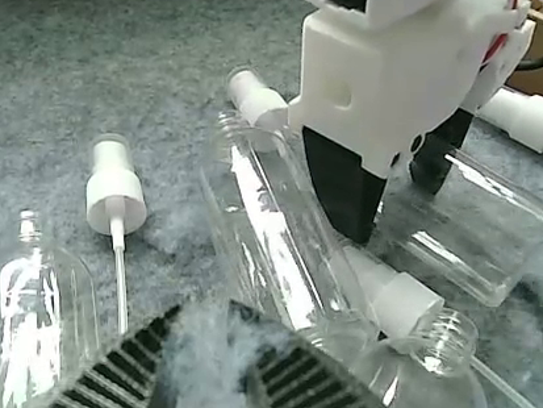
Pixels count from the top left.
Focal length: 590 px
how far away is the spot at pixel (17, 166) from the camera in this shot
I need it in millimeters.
Approximately 251 mm.
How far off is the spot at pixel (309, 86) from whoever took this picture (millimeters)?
It's 182 mm away.
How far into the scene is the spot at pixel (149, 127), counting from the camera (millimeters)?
275 mm or so.
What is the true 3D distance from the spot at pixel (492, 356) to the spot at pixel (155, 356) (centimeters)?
Looks like 14.8 cm.
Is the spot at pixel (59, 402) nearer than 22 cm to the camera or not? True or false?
true
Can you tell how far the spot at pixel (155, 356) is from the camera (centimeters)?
Around 11.1 cm.
